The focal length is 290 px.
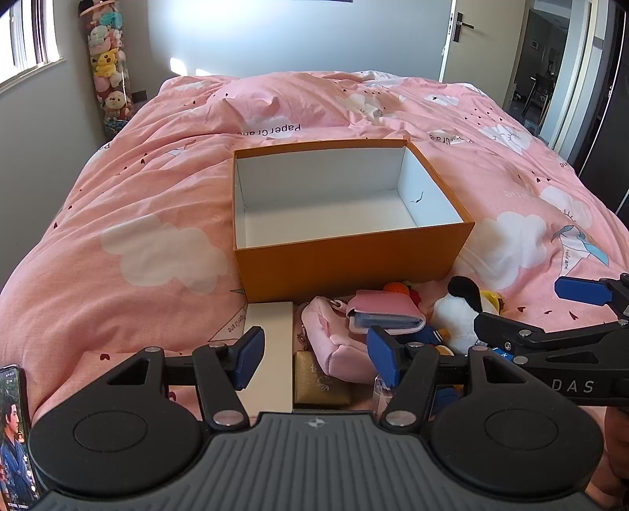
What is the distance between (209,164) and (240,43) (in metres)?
1.733

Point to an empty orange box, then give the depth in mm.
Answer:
[354, 256], 330 mm

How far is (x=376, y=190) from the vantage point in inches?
21.22

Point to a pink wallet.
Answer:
(387, 312)

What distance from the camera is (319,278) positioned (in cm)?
34.9

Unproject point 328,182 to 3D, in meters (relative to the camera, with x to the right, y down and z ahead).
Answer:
(0.023, -0.142, 0.506)

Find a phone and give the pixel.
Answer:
(14, 436)

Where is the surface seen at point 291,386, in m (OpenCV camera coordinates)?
(-0.024, 0.126, 0.282)

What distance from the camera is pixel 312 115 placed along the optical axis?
2.389ft

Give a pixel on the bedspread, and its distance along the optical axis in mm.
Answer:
(137, 219), 305 mm

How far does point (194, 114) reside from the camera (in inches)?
26.60

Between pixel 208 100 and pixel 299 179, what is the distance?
613 millimetres

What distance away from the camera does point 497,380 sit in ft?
0.249

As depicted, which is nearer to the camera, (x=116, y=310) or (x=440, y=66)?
(x=116, y=310)

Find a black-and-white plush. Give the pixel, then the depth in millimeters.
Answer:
[458, 310], 295 millimeters

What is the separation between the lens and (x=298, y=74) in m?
0.753

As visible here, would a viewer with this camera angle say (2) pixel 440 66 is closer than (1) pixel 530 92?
Yes

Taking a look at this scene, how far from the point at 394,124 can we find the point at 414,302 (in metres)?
0.604

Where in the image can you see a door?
(467,43)

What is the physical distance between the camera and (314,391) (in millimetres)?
280

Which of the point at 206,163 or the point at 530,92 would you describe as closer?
the point at 206,163

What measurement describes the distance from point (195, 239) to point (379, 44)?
211.8 cm

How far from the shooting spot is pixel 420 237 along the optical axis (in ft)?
1.076
